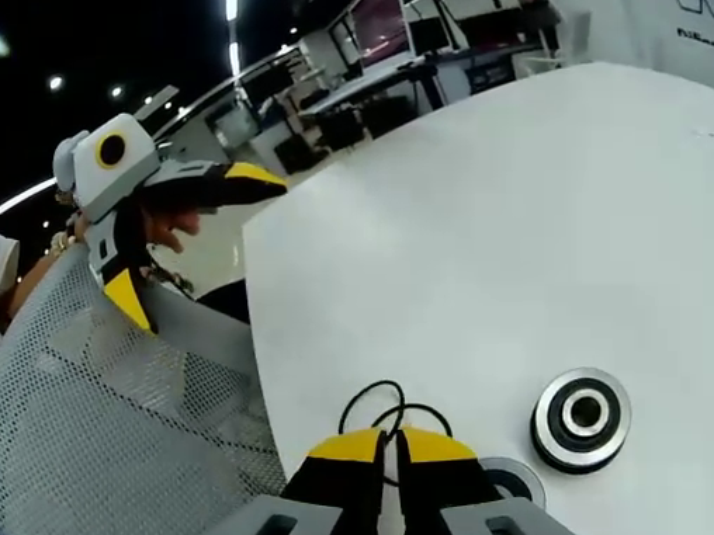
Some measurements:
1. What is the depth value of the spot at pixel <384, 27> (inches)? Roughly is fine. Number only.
21
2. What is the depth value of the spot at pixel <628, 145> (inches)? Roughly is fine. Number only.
8
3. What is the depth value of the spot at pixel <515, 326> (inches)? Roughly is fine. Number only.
6
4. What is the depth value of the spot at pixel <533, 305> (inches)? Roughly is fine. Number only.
6
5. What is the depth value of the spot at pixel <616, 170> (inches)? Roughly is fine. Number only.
7
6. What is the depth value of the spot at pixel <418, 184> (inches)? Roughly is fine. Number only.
12
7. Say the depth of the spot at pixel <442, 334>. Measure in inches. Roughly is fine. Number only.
6
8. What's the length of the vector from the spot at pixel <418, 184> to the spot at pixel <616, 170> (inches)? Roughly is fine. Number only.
8
